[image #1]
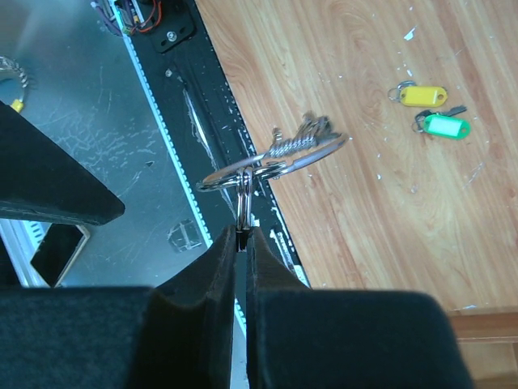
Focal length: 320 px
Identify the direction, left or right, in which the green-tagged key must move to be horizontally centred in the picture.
left
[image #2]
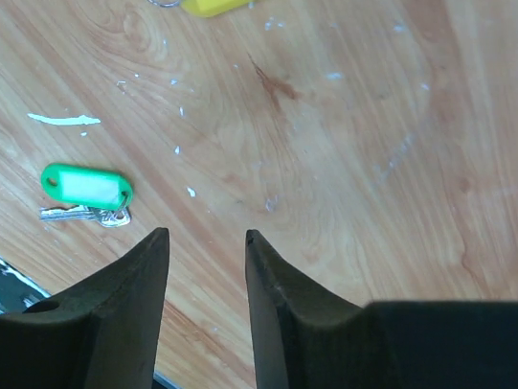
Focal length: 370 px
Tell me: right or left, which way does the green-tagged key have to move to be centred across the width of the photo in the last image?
right
